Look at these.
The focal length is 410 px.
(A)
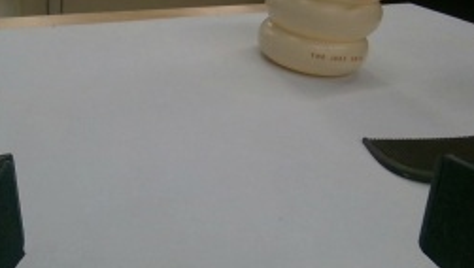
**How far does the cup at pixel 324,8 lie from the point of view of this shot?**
14.1 inches

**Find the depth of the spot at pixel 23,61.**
12.7 inches

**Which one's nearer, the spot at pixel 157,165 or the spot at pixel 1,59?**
The spot at pixel 157,165

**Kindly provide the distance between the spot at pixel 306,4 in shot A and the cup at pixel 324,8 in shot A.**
0.6 inches

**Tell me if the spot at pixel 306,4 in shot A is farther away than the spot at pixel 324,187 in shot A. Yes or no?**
Yes

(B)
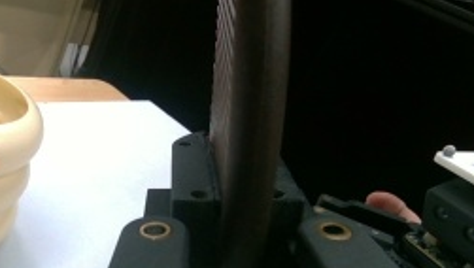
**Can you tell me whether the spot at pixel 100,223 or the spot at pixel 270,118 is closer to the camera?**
The spot at pixel 270,118

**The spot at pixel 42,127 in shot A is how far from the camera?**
9.6 inches

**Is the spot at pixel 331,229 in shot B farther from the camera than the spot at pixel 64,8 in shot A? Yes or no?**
No

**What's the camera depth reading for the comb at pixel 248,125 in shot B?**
2.8 inches

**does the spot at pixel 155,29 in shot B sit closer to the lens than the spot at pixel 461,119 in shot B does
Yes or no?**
No

